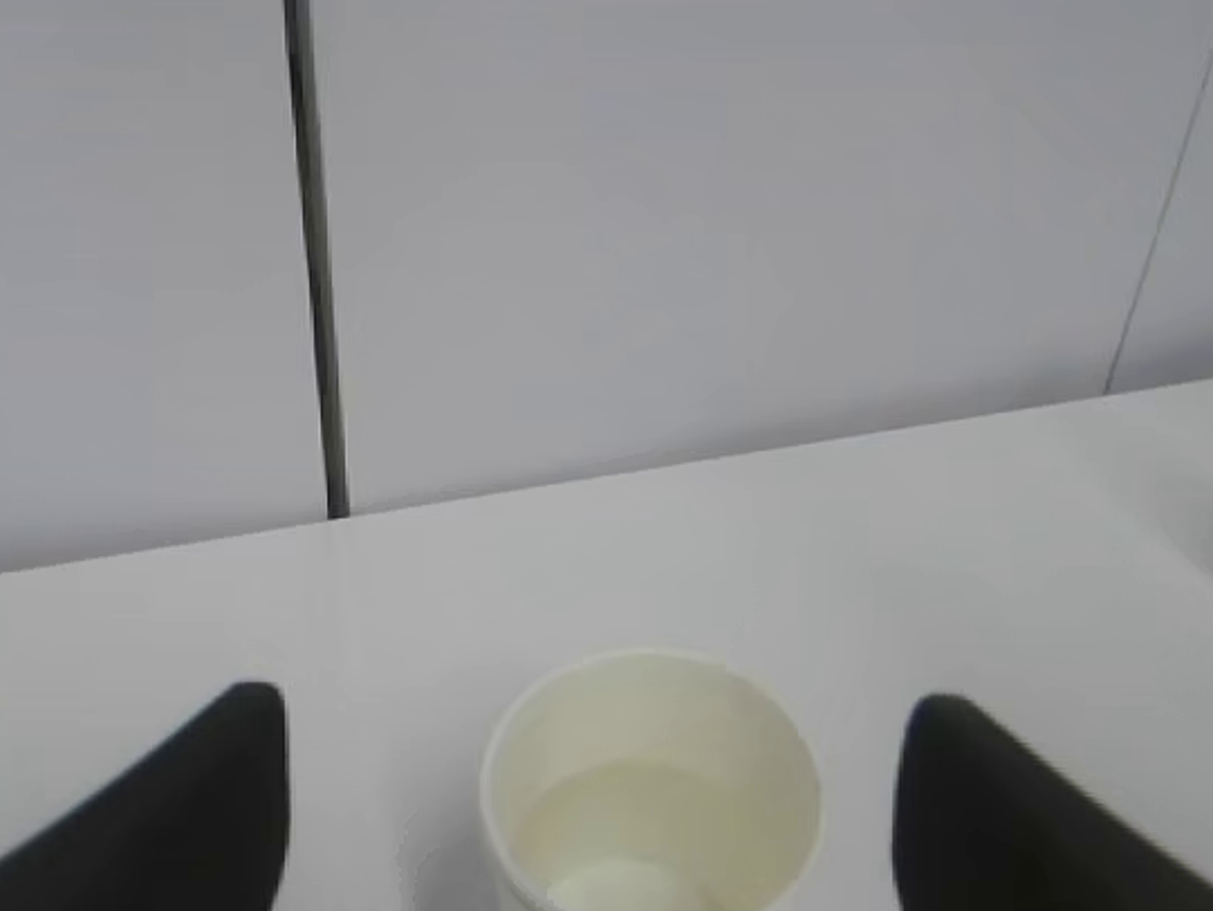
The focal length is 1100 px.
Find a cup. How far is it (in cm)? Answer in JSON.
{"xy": [651, 793], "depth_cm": 27.4}
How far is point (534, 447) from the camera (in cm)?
47.2
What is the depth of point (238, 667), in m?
0.366
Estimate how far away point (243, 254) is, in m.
0.392
